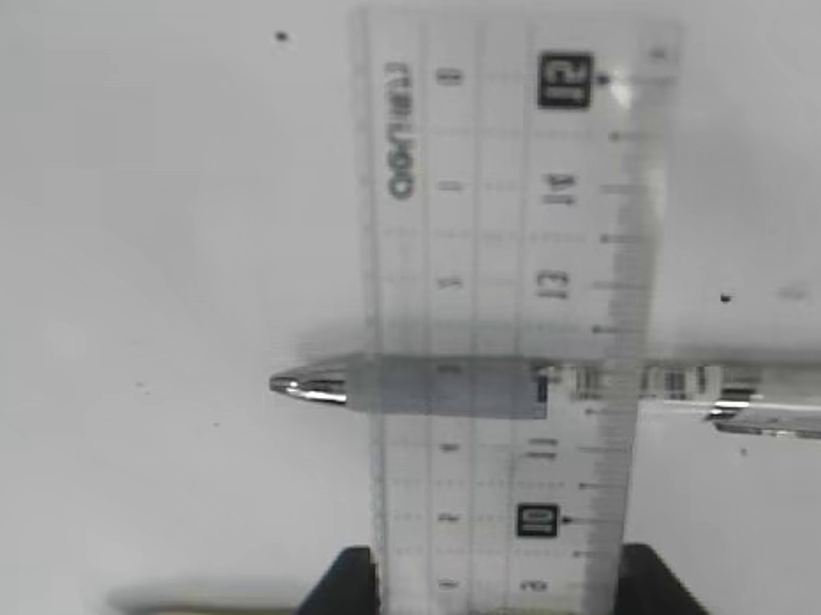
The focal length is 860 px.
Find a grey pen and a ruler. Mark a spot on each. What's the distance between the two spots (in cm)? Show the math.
Grey pen: at (802, 400), depth ≈ 16.8 cm
Ruler: at (513, 131), depth ≈ 9.2 cm
Difference across the image ≈ 6.5 cm
Depth difference = 16.8 − 9.2 = 7.6 cm
Straight-line distance = √(difference across the image² + depth difference²) = √(6.5² + 7.6²) = 10.0 cm
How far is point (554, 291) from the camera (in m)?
0.097
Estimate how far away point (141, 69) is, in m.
0.157
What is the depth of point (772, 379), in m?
0.169
